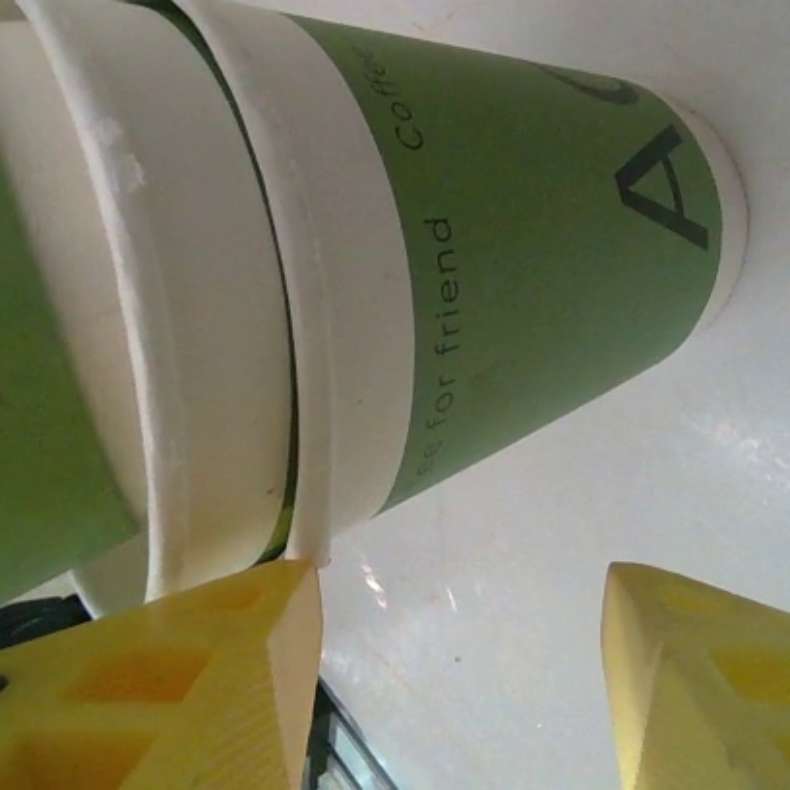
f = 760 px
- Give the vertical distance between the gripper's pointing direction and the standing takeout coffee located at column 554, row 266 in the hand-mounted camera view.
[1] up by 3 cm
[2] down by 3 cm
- 1
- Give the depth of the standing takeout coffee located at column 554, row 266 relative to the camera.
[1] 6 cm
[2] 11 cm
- 2
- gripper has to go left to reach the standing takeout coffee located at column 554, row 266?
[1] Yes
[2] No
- 2
